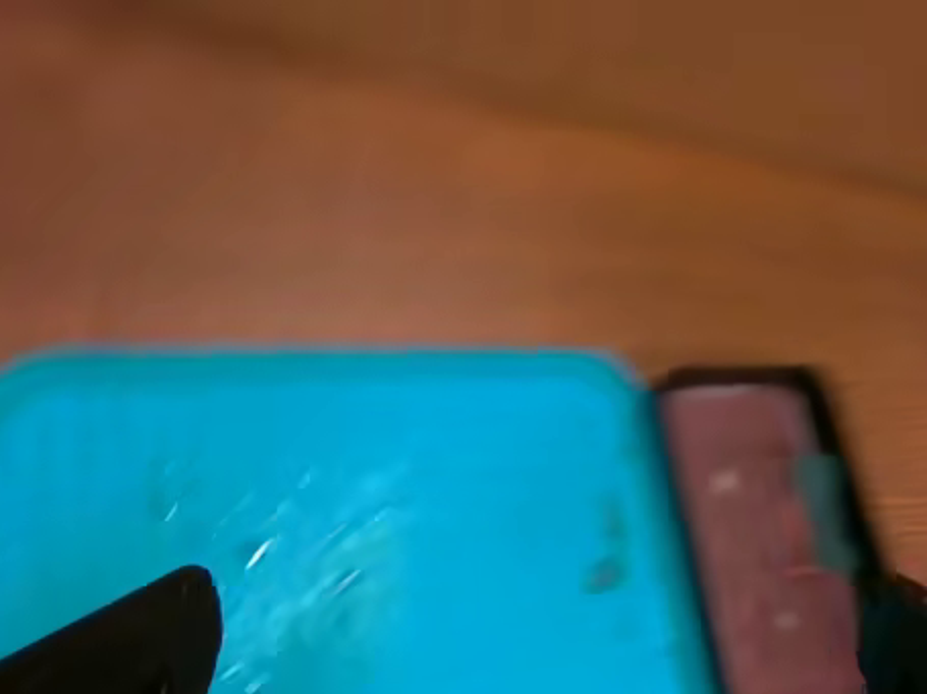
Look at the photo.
Query: Along the gripper's pointing direction, how far is the fingertip plane from the light blue plate at x=412, y=497, in m? A rough figure will do.
Result: 0.26 m.
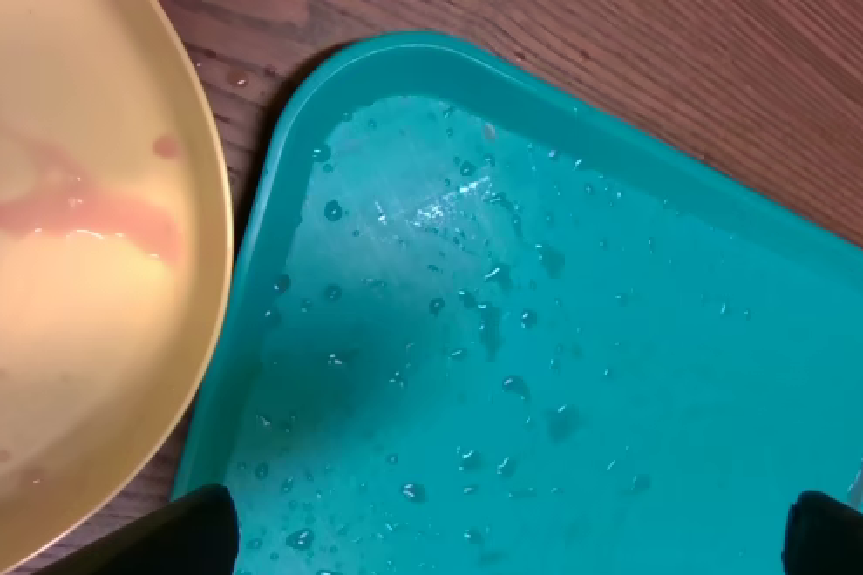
Query: Along the gripper's pointing direction, how far is the fingertip plane from the light blue plate at x=515, y=453, in m? A rough figure will do.
Result: 0.11 m.
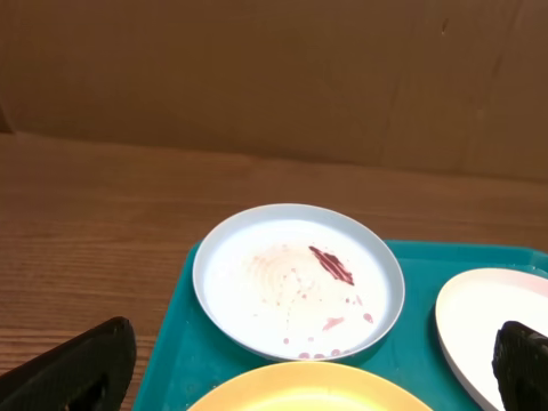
Query: Along the gripper's pointing direction, how far is the fingertip plane from the white plate at x=297, y=274, in m? A rough figure will do.
Result: 0.21 m.
